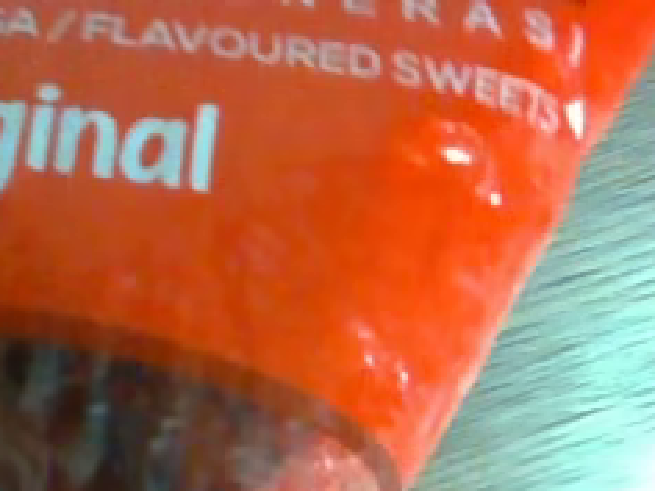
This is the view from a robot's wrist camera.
**Question:** I want to know how far point x=109, y=248 is from the camera. (in inches)
**Answer:** I'd estimate 3.3 inches.

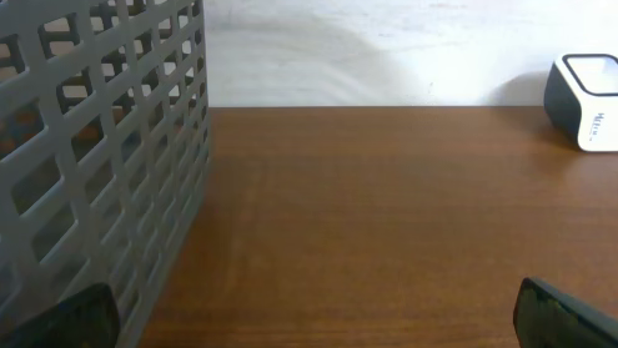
**Question:** I want to know how far point x=294, y=180 is from the camera. (in inches)
**Answer:** I'd estimate 17.7 inches.

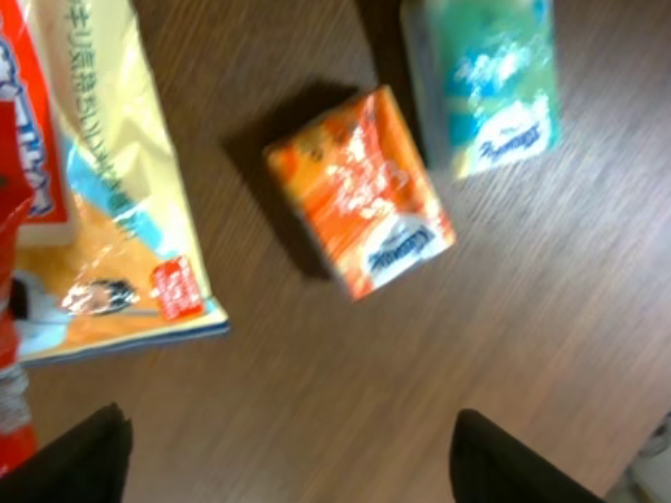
**Question:** I want to know how far point x=37, y=392 is from the camera. (in inches)
**Answer:** I'd estimate 8.6 inches.

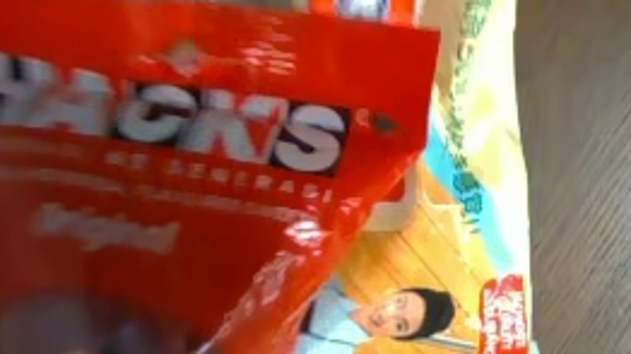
**Question:** I want to know how far point x=516, y=95 is from the camera. (in inches)
**Answer:** I'd estimate 9.5 inches.

